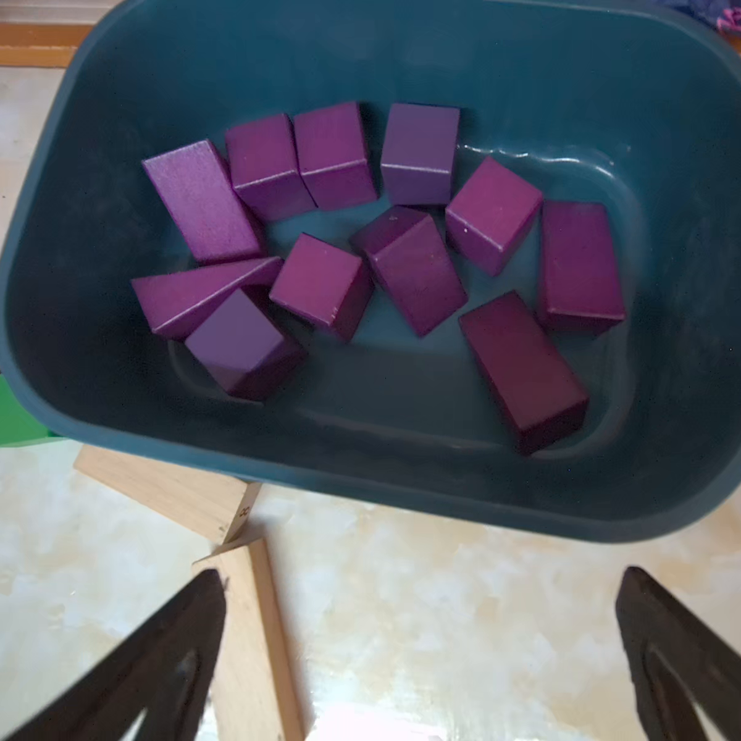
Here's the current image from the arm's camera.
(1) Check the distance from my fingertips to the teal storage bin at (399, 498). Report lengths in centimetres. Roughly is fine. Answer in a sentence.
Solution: The Euclidean distance from the gripper fingertips to the teal storage bin at (399, 498) is 3 centimetres.
